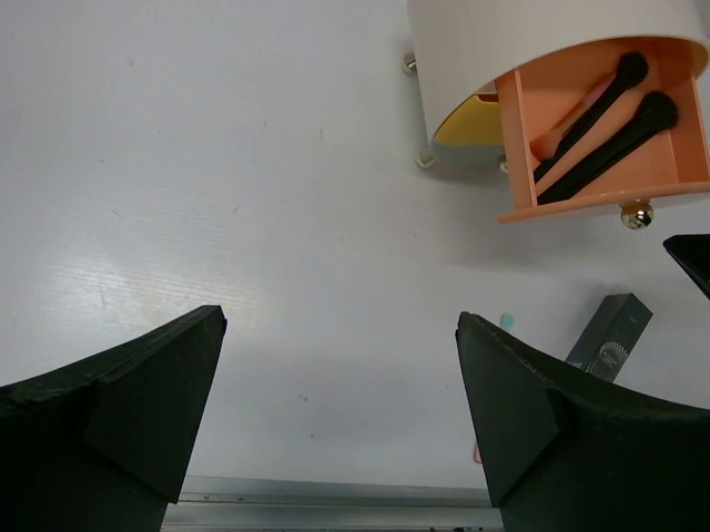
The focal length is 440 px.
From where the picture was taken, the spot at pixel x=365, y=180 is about 51.0 cm away.
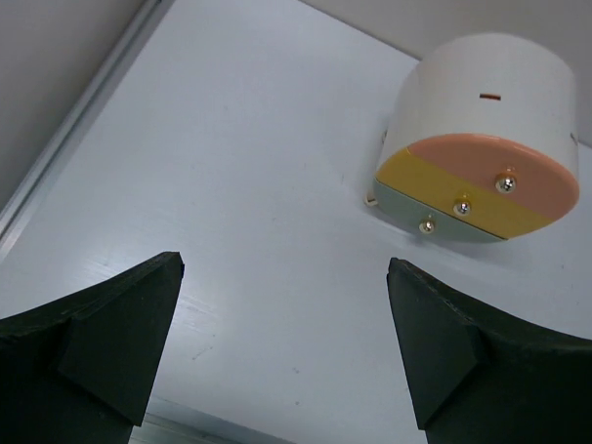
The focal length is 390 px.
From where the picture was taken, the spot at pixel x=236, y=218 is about 55.0 cm away.
